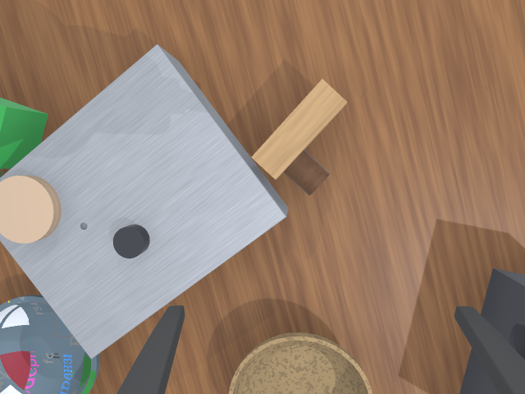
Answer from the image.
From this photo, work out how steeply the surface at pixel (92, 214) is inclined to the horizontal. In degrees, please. 0
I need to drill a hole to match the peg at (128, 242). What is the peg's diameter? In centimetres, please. 2.2
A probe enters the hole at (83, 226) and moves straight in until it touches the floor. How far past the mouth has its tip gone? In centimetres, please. 0.3
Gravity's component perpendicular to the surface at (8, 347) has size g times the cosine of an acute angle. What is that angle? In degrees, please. 36
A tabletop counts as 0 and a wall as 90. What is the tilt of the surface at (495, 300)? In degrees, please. 90
